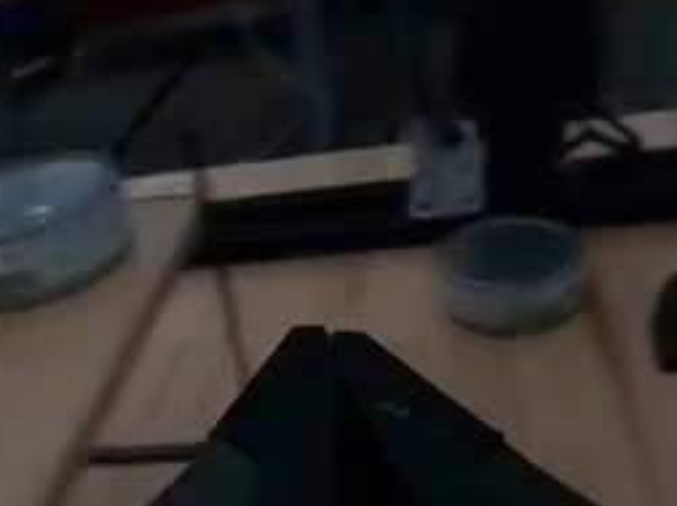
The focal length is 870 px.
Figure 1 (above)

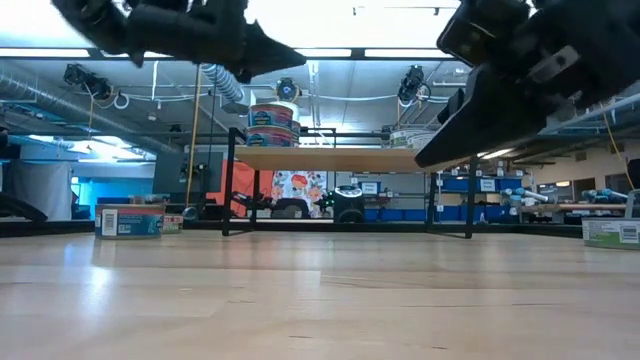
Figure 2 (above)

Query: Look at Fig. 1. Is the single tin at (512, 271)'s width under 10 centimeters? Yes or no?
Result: Yes.
